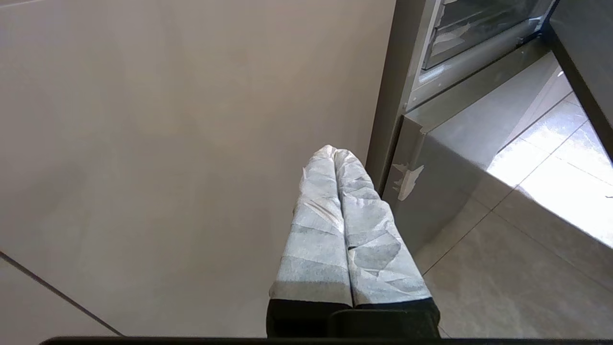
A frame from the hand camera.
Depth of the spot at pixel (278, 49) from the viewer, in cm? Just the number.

35.7

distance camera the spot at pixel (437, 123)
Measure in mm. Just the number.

550

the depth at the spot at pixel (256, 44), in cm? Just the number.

33.6

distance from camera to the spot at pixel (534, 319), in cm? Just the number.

100.9

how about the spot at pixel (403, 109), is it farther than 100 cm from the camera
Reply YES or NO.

NO

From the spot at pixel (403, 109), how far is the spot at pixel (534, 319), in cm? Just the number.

91.9

